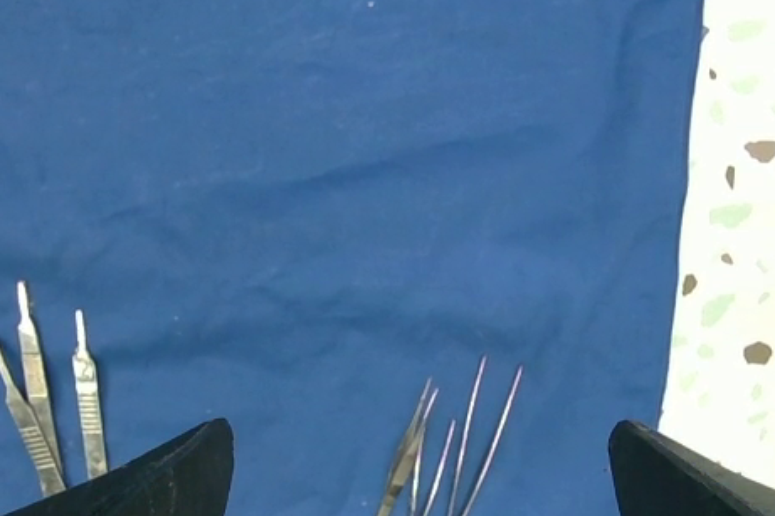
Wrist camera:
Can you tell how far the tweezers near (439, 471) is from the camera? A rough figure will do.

14 inches

